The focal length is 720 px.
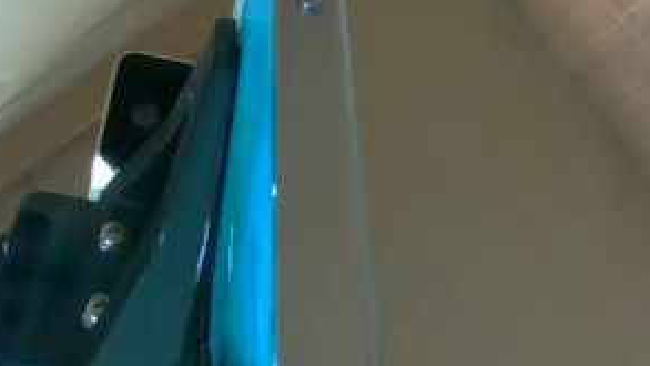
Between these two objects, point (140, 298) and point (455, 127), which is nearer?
point (140, 298)

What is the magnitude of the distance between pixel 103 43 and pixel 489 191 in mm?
508

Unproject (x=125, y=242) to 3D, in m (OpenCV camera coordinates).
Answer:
(-0.045, 0.013, 0.158)

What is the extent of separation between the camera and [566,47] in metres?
0.740

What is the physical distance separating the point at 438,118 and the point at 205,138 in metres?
0.717

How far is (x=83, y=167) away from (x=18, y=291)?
0.819 m

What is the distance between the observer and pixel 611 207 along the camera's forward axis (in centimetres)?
79.4

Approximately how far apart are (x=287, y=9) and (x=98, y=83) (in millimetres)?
902

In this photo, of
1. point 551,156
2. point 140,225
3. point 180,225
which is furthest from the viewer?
point 551,156

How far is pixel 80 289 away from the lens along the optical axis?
158mm

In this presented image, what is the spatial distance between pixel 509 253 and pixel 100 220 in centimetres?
68.9

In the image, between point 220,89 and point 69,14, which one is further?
point 69,14

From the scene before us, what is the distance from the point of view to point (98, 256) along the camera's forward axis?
15.9cm

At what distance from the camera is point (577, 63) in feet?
2.440

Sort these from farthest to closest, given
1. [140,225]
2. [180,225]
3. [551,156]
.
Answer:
[551,156] > [140,225] > [180,225]

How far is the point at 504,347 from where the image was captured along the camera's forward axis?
795 millimetres

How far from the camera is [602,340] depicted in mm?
787

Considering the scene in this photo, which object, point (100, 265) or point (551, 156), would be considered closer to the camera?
point (100, 265)

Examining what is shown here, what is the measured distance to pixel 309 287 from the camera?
0.208 feet

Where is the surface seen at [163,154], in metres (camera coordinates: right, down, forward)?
(-0.033, -0.006, 0.145)

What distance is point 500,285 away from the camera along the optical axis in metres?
0.799

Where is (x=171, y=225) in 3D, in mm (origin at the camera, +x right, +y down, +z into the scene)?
(-26, 7, 122)

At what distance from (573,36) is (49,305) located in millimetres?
639
